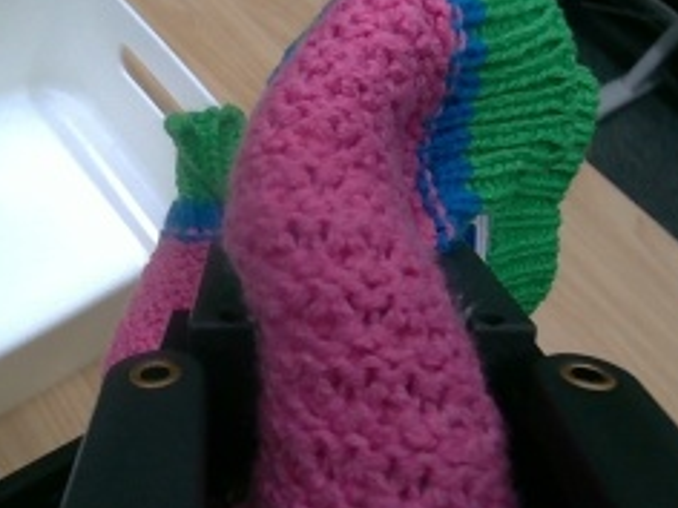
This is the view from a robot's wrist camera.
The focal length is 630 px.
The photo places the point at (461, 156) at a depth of 10.3 cm.
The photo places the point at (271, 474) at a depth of 7.0 cm.
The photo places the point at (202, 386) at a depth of 6.9 cm.
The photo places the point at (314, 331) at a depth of 7.1 cm.
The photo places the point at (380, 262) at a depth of 7.4 cm.
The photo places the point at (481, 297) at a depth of 8.7 cm.
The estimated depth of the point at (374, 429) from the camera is 6.8 cm.
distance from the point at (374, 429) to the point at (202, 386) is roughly 2.0 cm
